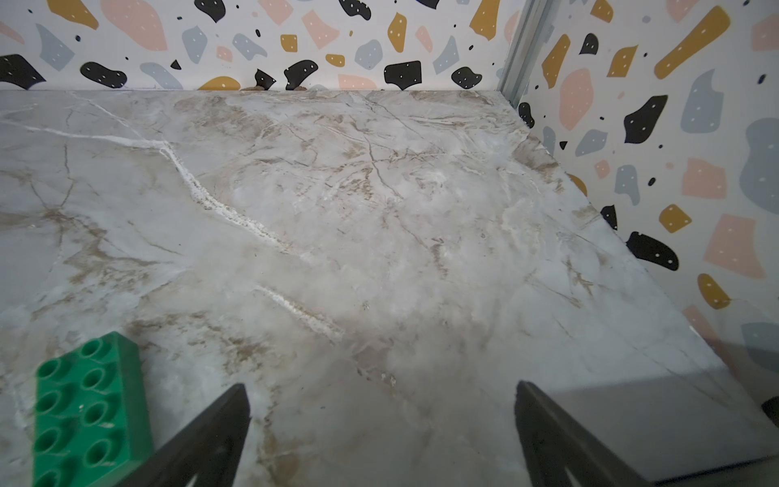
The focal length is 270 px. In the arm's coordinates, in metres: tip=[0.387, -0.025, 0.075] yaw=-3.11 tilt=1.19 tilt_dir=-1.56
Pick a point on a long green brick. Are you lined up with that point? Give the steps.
Long green brick: at (93, 433)
Where the gripper would land if lowered vertically: (378, 432)
Offset right in the picture ~ -0.122 m
Offset up in the picture ~ -0.006 m
Picture right, in the arm's axes = (cos(yaw), sin(yaw)) = (cos(-3.11), sin(-3.11)) = (-1.000, -0.032)
Picture up, in the arm's axes = (-sin(yaw), cos(yaw)) = (0.032, -1.000)
Move = offset right * picture right + offset up * picture up = -0.122 * (-1.000, -0.032) + (-0.006) * (0.032, -1.000) = (0.122, 0.010) m
New position = tip + move = (0.387, -0.025) + (0.122, 0.010) = (0.509, -0.015) m
Length of the move = sqrt(0.122**2 + 0.010**2) = 0.122 m
Lined up (within 0.02 m)? 0.122 >= 0.02, so no
